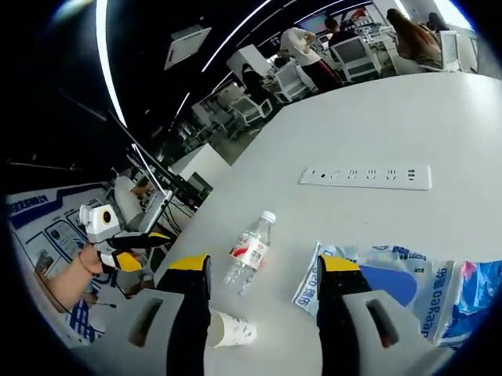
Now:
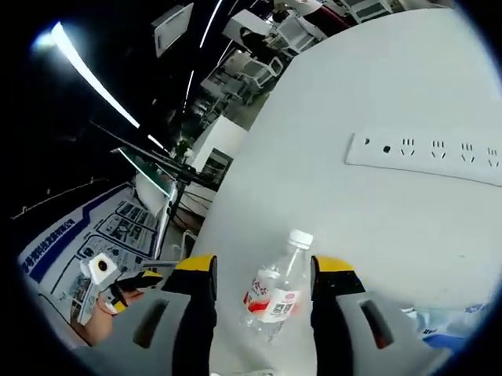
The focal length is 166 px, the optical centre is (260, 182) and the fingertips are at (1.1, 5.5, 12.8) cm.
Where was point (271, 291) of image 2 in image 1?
[250, 241]
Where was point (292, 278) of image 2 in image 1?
[262, 235]
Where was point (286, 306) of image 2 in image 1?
[258, 254]
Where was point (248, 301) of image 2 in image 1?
[233, 251]
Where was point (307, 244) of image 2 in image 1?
[272, 219]
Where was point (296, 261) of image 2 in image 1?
[265, 227]
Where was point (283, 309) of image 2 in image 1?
[256, 256]
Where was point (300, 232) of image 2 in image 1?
[268, 212]
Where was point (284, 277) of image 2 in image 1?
[258, 234]
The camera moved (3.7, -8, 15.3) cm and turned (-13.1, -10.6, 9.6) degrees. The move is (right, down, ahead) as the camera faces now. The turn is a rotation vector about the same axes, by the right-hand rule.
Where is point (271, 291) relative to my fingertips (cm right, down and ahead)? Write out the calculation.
In image 1: (250, 241)
Lens distortion: too large to triangulate
Depth by eye ≈ 14.8 cm
Right of the camera ≈ 1.2 cm
Down from the camera ≈ 11.6 cm
Offset = (right, down, depth) − fingertips = (1.2, 11.6, 14.8) − (1.1, 5.5, 12.8) = (0.1, 6.1, 2.0) cm
Would closing now pinch that exact spot? no
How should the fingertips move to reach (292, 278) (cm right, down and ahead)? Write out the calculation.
In image 1: (262, 235)
Lens distortion: too large to triangulate
Depth by eye ≈ 15.4 cm
Right of the camera ≈ 3.4 cm
Down from the camera ≈ 10.4 cm
Offset = (right, down, depth) − fingertips = (3.4, 10.4, 15.4) − (1.1, 5.5, 12.8) = (2.3, 4.9, 2.6) cm
Would closing now pinch that exact spot? no
